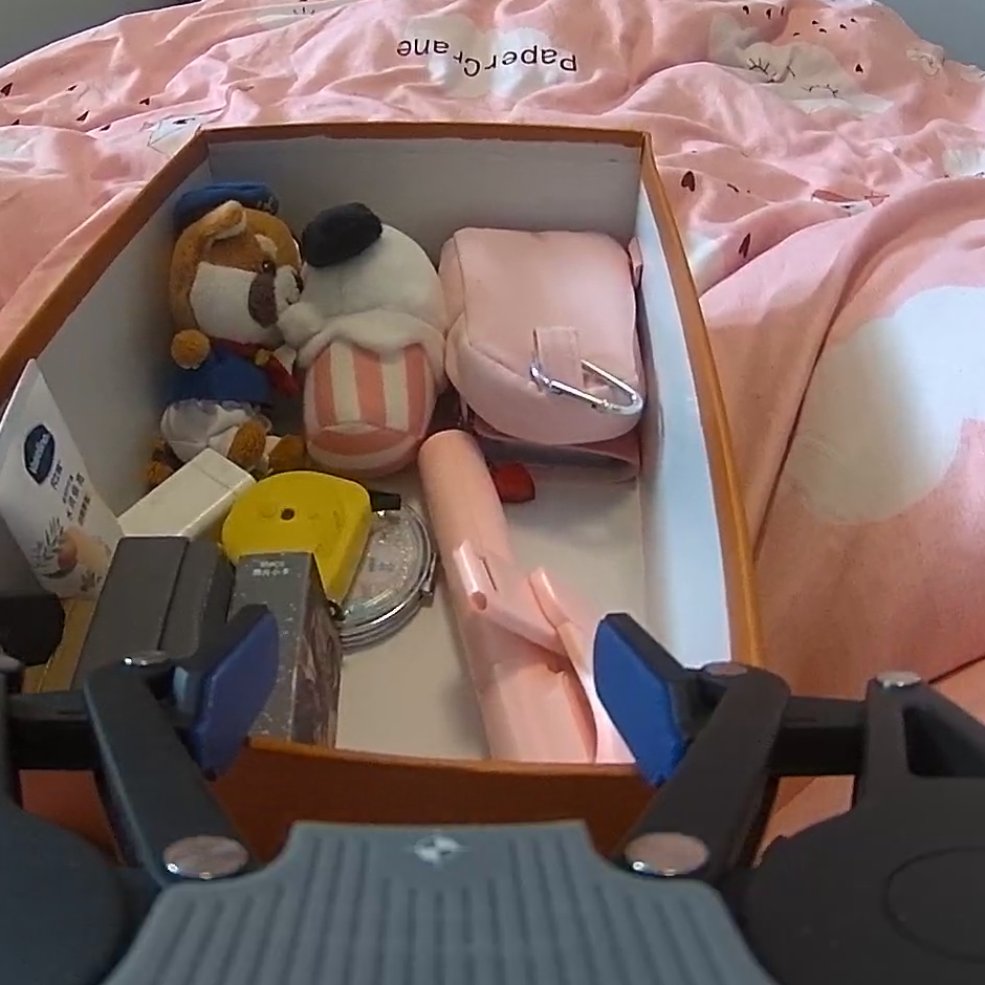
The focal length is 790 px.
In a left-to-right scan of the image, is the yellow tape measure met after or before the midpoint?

before

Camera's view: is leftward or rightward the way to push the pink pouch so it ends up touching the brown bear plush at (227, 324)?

leftward

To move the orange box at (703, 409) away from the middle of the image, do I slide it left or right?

right

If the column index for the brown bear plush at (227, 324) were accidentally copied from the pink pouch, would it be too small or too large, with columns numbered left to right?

too large

